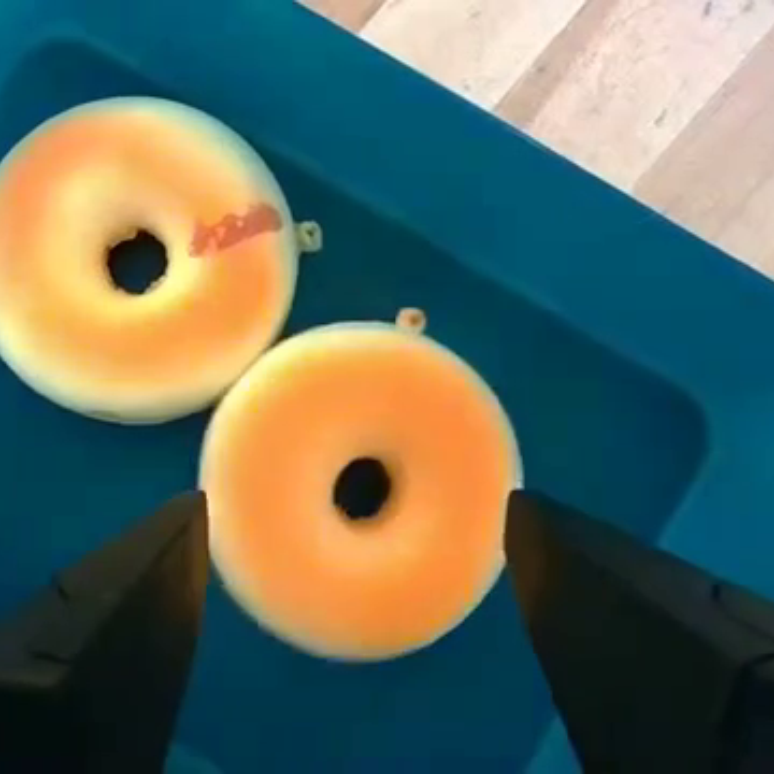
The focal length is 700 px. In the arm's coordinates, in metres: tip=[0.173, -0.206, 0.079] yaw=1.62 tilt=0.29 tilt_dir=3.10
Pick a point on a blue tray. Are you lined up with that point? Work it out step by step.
Blue tray: at (680, 409)
Going straight down, the gripper lands at: (333, 454)
Gap right in the image ≈ 0.105 m
Gap up in the image ≈ 0.008 m
Image right, in the arm's axes = (cos(yaw), sin(yaw)) = (cos(1.62), sin(1.62)) = (-0.049, 0.999)
Image up, in the arm's axes = (-sin(yaw), cos(yaw)) = (-0.999, -0.049)
Move = gap right · image right + gap up · image up = 0.105 · (-0.049, 0.999) + 0.008 · (-0.999, -0.049) = (-0.013, 0.105) m
New position = tip + move = (0.173, -0.206) + (-0.013, 0.105) = (0.160, -0.101) m
Distance to move = √((-0.013)² + 0.105²) = 0.106 m
Lined up (within 0.02 m)? 0.106 ≥ 0.02, so no
